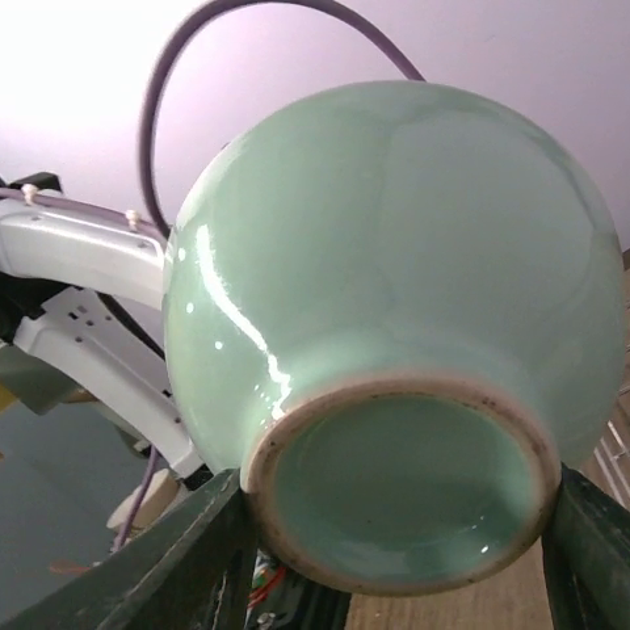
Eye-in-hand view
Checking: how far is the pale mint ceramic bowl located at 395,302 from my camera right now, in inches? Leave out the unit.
3.2
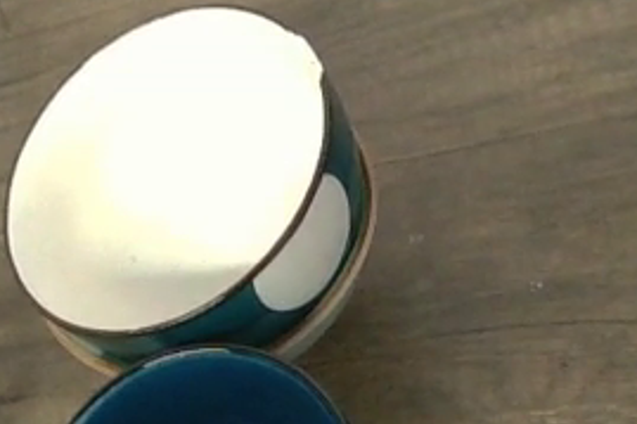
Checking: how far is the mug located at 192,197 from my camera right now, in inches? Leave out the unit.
11.0
